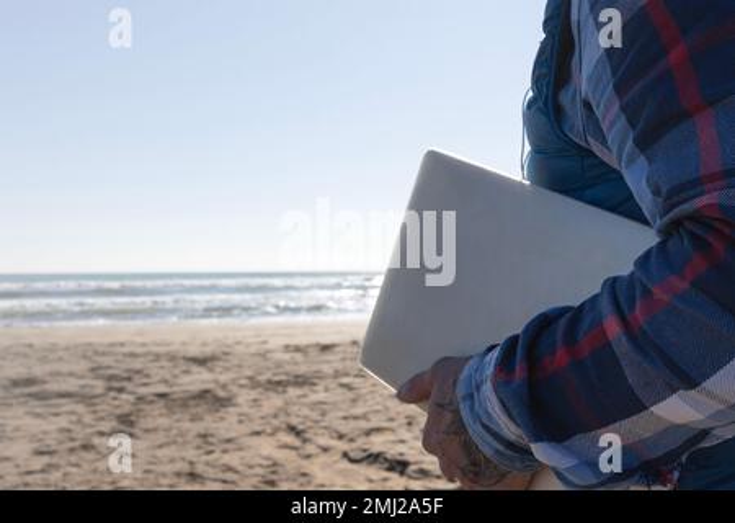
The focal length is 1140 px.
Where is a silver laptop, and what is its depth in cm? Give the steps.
Location: (489, 263)
Edge pixels: (368, 329), (632, 221)
Apparent size = √((632 − 368)² + (329 − 221)²) = 285 px
Actual size ≈ 27.9 cm
Depth = focal length × actual size / apparent size = 1140 × 27.9 / 285 = 111.6 cm
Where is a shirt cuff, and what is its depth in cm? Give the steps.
Location: (492, 417)
Edge pixels: (467, 363), (516, 471)
Apparent size = √((516 − 467)² + (471 − 363)²) = 119 px
Actual size ≈ 9.8 cm
Depth = focal length × actual size / apparent size = 1140 × 9.8 / 119 = 93.9 cm
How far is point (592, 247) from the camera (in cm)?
105.7
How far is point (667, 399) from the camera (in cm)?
82.9
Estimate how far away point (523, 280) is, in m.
1.09
